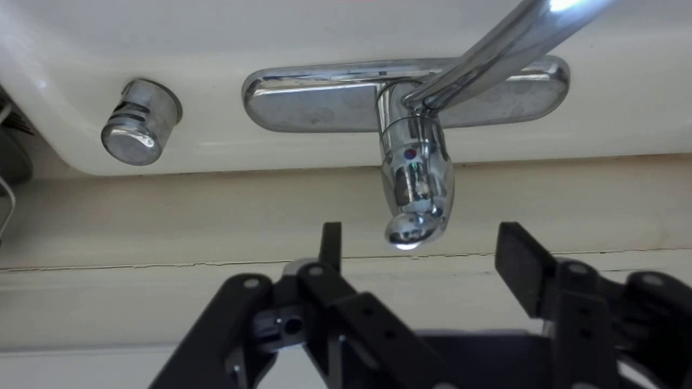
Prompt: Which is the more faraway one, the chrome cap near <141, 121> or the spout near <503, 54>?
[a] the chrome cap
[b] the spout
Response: a

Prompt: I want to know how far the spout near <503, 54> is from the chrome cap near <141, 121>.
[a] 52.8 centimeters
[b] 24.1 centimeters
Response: b

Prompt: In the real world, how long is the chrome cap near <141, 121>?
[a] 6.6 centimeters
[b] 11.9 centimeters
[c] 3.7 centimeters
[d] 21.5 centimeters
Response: a

